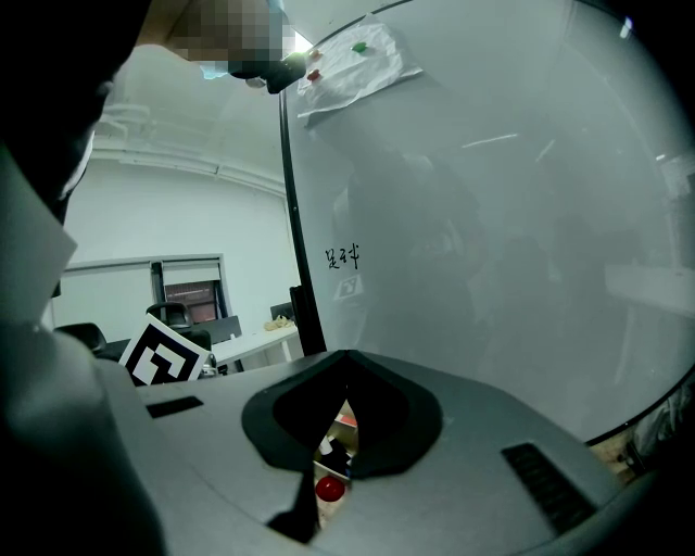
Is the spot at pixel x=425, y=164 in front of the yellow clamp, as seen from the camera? not in frame
